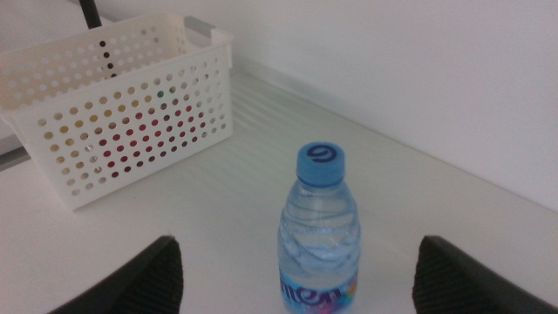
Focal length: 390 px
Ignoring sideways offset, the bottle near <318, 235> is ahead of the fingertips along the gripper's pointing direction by 14 centimetres.
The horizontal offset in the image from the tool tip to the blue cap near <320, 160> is 2 centimetres to the right.
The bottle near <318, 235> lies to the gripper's right.
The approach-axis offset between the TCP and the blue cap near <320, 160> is 13 centimetres.
